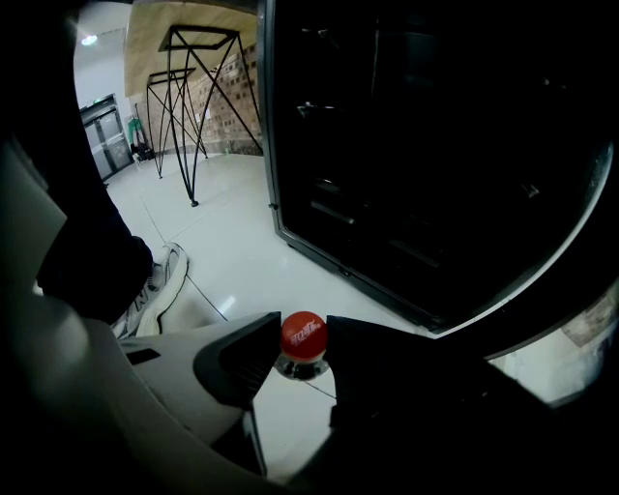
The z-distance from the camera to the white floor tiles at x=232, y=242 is 37 cm.
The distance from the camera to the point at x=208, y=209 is 48 cm.
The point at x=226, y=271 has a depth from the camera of 31 cm.
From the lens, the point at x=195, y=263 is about 32 cm away.
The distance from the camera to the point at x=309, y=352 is 8 cm.
